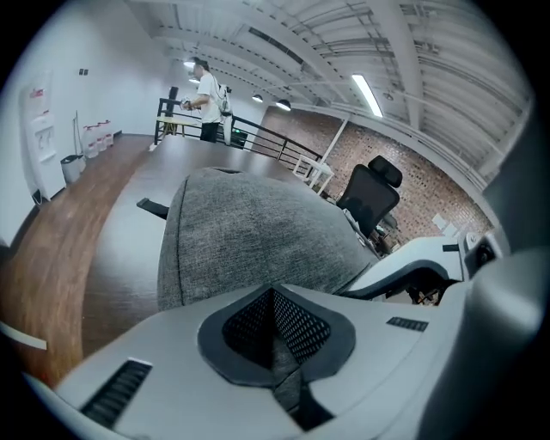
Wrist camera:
**Which object has the greater depth, the point at (x=227, y=251) or the point at (x=385, y=224)?**
The point at (x=385, y=224).

**Which object has the greater depth, the point at (x=356, y=184) or the point at (x=220, y=205)?**
The point at (x=356, y=184).

**Which object has the greater depth, the point at (x=320, y=143) or the point at (x=387, y=269)?**
The point at (x=320, y=143).

**Does the point at (x=247, y=246) sit beyond the 15 cm mark from the camera? Yes or no?**
No.

**How much distance lies between the point at (x=387, y=269) and the point at (x=227, y=251), point to point? I need it in cm.**
14.2 cm.

